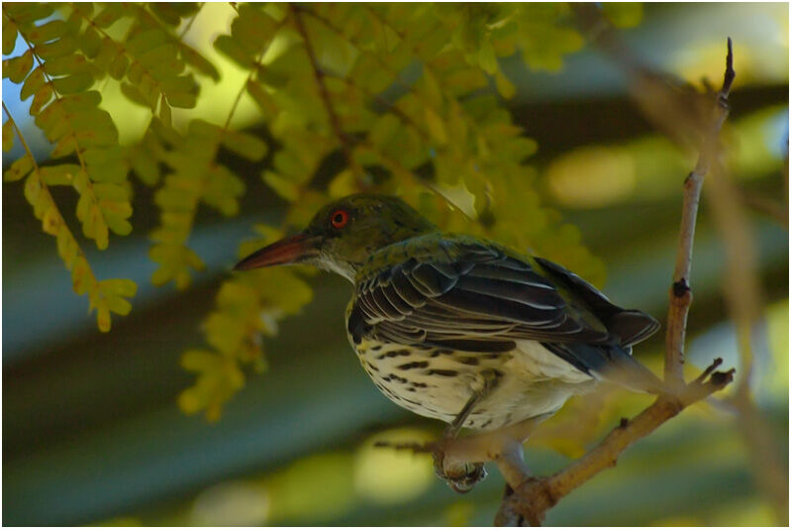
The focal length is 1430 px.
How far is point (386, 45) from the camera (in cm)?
50.5
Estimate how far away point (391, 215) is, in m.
0.58
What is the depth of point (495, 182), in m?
0.49
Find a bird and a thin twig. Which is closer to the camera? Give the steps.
Bird: at (465, 318), depth ≈ 48.6 cm
Thin twig: at (686, 238), depth ≈ 40.4 cm
Compare the depths: 40.4 < 48.6
Closer to the camera: thin twig
